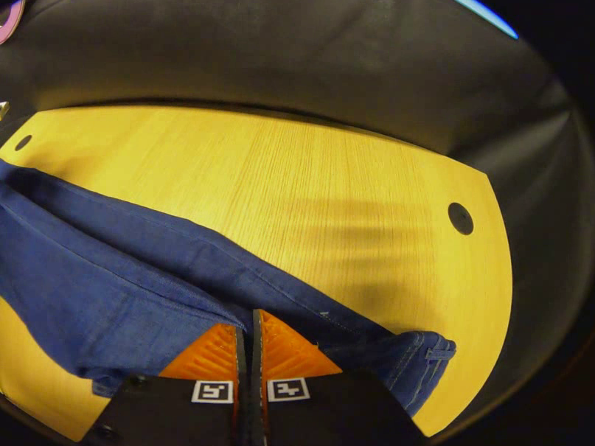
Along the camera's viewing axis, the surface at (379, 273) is 22 centimeters out.
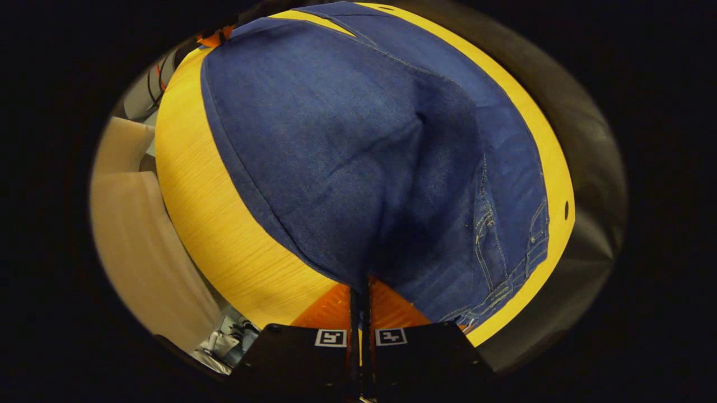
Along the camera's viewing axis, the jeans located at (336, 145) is 13 centimeters out.
